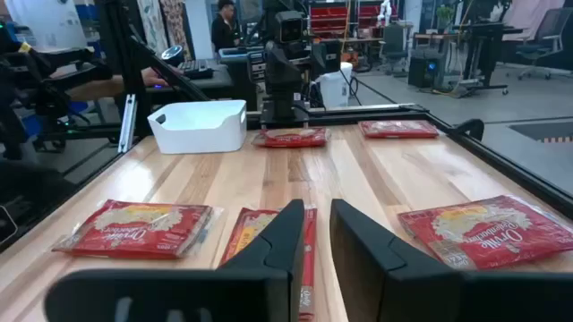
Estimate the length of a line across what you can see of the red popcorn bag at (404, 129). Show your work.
Actual size ≈ 16.9 cm
Opposite edges: (361, 129), (435, 129)
Apparent size = 435 - 361 = 74 px
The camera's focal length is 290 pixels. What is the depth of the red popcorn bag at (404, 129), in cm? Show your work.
Distance from the camera = focal length * actual size / apparent size = 290 * 16.9 / 74 = 66.2 cm
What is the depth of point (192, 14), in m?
4.688
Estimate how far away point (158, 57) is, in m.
0.696
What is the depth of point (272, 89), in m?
0.734
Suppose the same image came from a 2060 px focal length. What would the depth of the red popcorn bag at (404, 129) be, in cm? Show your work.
Distance from the camera = focal length * actual size / apparent size = 2060 * 16.9 / 74 = 470.5 cm
